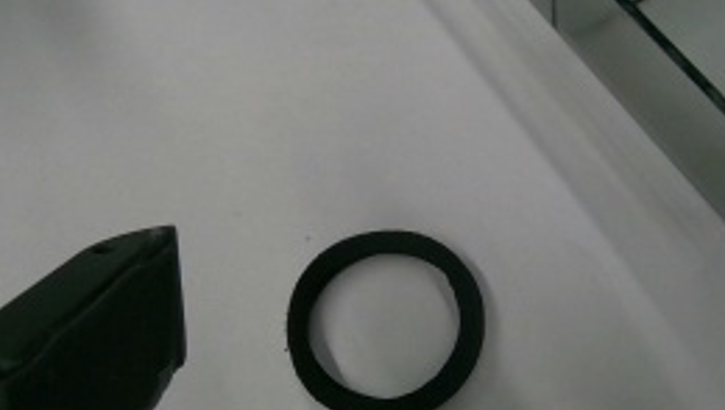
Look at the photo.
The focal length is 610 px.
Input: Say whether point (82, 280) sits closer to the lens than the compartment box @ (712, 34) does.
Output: Yep.
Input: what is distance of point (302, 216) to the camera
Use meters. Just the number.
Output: 0.164
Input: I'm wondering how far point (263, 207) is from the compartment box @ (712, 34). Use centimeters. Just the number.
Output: 12.5
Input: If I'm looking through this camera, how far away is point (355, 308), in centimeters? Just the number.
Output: 15.1
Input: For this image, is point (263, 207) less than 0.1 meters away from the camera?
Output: Nope.
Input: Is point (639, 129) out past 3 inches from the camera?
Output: Yep.
